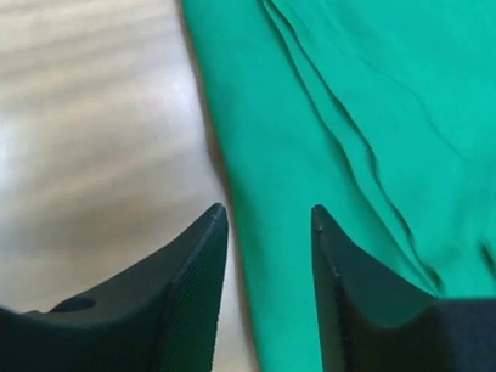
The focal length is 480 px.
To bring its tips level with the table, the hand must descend 5.3 cm.
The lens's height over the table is 18.9 cm.
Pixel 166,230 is 0.0 cm above the table.
